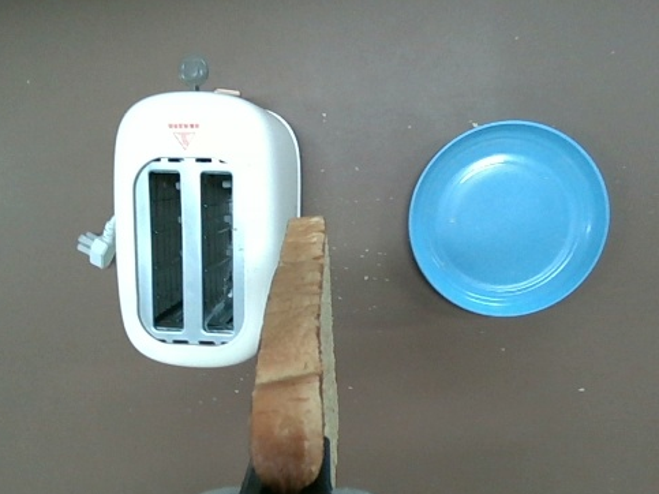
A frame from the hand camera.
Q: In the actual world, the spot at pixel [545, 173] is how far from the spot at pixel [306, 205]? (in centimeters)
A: 24.7 cm.
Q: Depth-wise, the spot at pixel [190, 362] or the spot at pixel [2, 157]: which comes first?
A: The spot at pixel [190, 362].
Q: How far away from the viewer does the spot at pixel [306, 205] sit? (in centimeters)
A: 56.7 cm.
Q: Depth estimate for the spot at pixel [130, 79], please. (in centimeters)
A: 55.8 cm.
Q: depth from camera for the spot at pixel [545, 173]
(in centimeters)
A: 53.9 cm.
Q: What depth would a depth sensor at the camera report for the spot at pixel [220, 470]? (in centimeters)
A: 61.5 cm.
